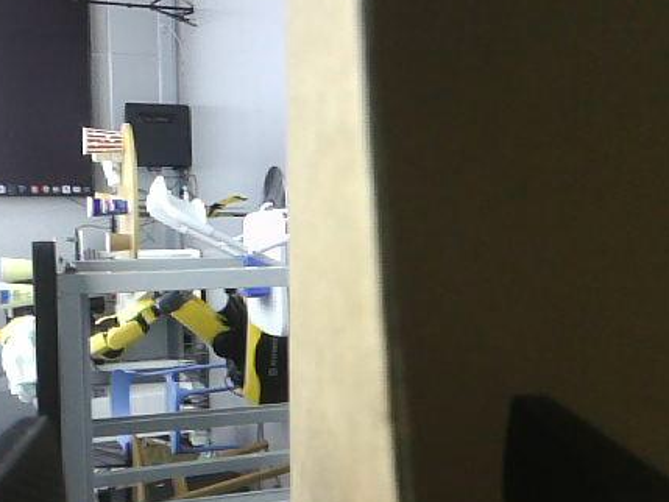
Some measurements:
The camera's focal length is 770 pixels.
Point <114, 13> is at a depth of 524 cm.
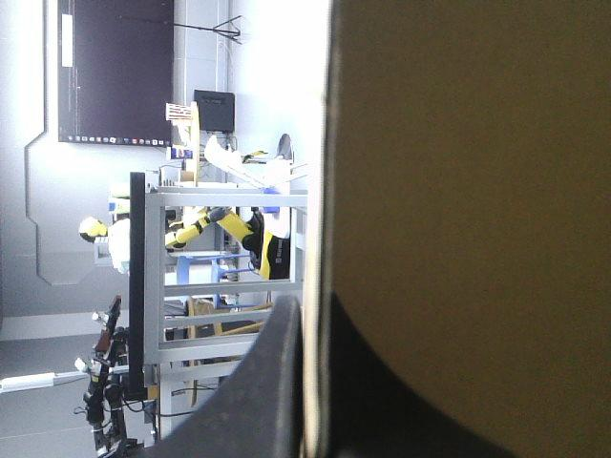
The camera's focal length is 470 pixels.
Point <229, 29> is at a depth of 534 cm.
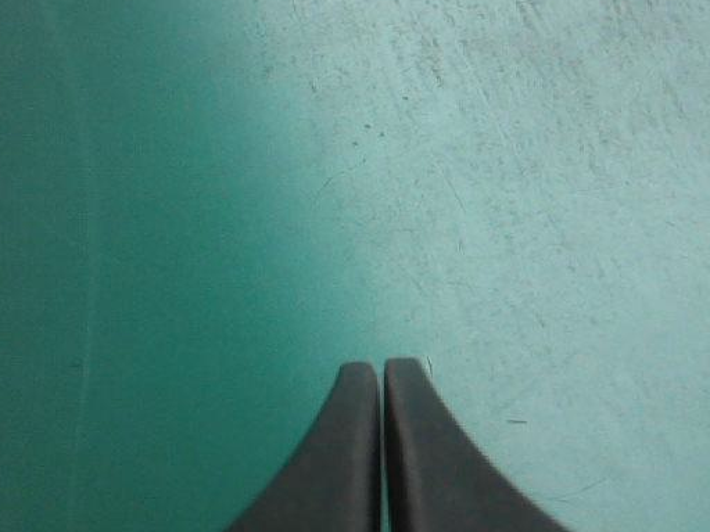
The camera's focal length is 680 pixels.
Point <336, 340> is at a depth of 37 cm.
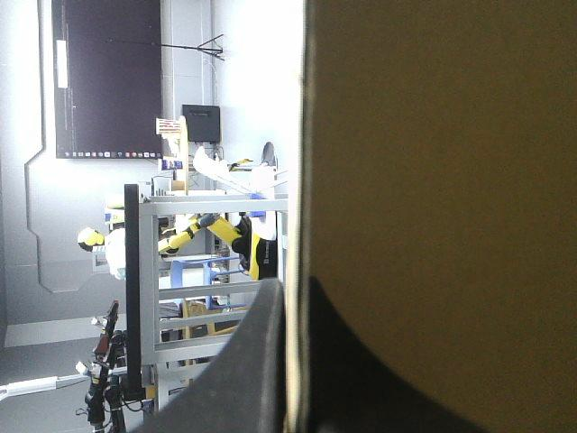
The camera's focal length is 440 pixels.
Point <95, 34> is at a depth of 499 cm.
